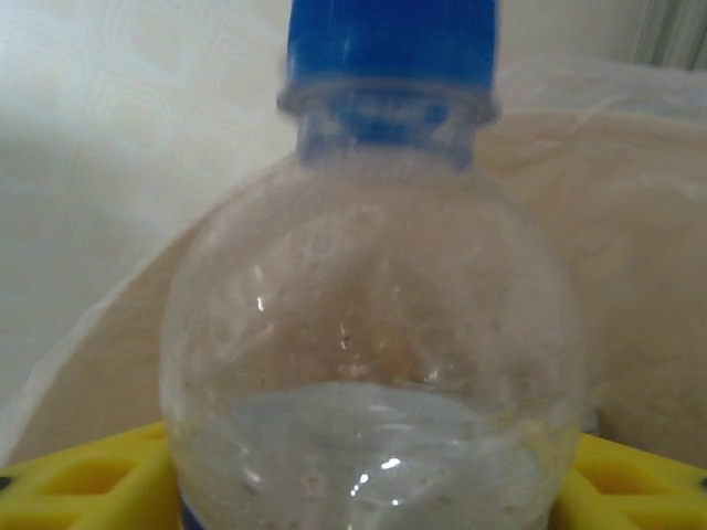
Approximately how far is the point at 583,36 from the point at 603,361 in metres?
0.21

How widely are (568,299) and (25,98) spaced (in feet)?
0.97

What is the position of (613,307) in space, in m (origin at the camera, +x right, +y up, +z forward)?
(0.131, -0.020, 0.217)

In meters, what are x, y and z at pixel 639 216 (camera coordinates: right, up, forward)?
(0.118, 0.021, 0.178)

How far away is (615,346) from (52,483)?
251 mm

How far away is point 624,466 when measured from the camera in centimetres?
7.0

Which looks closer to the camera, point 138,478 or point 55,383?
point 138,478

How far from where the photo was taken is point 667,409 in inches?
8.83

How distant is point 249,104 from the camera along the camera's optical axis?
0.828 feet

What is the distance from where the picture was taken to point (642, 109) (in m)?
0.15

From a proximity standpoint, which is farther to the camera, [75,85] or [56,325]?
[56,325]

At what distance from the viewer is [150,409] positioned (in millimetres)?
153

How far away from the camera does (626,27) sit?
0.29 m

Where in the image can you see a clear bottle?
(371, 330)

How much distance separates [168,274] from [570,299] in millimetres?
197

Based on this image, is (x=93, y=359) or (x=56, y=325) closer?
(x=93, y=359)

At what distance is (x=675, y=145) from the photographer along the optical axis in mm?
152

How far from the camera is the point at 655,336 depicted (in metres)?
0.21
